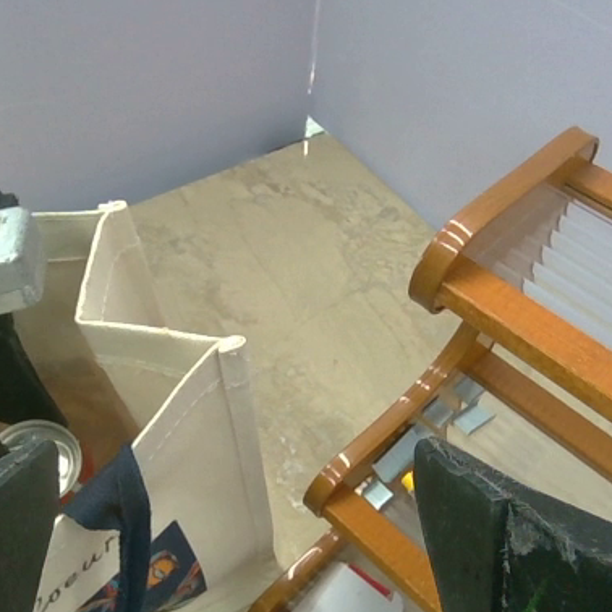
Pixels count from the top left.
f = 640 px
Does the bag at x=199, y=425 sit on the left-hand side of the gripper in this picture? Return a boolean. true
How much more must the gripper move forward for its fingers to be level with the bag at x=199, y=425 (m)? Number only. 0.075
